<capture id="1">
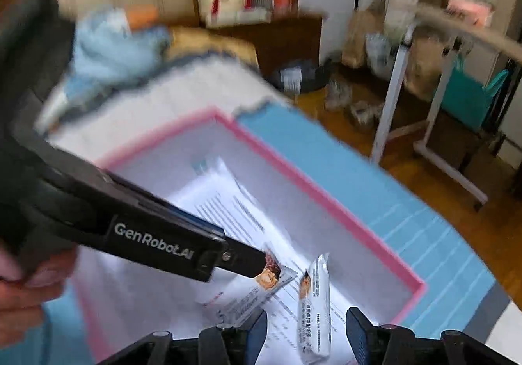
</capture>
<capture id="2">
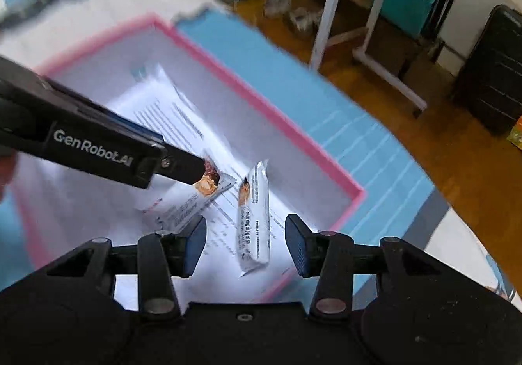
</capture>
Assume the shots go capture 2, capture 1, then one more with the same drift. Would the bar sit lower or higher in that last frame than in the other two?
lower
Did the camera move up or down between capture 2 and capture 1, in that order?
up
